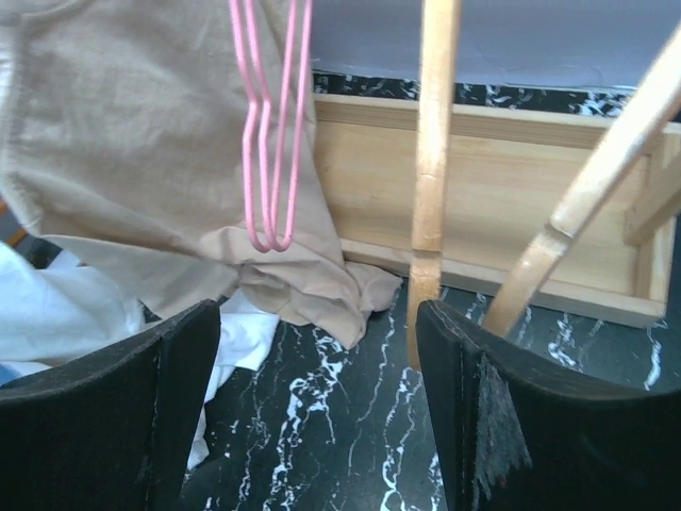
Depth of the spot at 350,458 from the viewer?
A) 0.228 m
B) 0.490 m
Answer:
B
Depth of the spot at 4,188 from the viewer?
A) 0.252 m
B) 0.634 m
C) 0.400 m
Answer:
A
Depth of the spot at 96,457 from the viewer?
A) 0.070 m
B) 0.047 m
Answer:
A
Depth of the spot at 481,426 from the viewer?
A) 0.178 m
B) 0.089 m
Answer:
B
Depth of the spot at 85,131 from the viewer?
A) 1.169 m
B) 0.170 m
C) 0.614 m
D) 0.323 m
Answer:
D
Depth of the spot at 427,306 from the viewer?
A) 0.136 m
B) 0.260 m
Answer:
A
